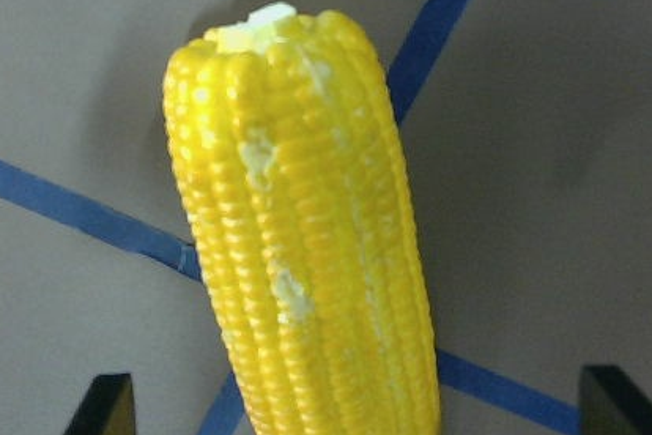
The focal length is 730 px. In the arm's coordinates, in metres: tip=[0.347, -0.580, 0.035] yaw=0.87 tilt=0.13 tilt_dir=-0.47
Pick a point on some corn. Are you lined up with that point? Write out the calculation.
Corn: at (284, 145)
Going straight down, the gripper lands at: (346, 363)
Error right in the image ≈ -0.013 m
Error up in the image ≈ 0.052 m
Image right, in the arm's axes = (cos(yaw), sin(yaw)) = (cos(0.87), sin(0.87)) = (0.645, 0.764)
Image up, in the arm's axes = (-sin(yaw), cos(yaw)) = (-0.764, 0.645)
Move = error right · image right + error up · image up = -0.013 · (0.645, 0.764) + 0.052 · (-0.764, 0.645) = (-0.048, 0.024) m
Goal = tip + move = (0.347, -0.580) + (-0.048, 0.024) = (0.299, -0.556) m
Distance to move = √((-0.048)² + 0.024²) = 0.054 m
Lined up (within 0.02 m)? 0.054 ≥ 0.02, so no
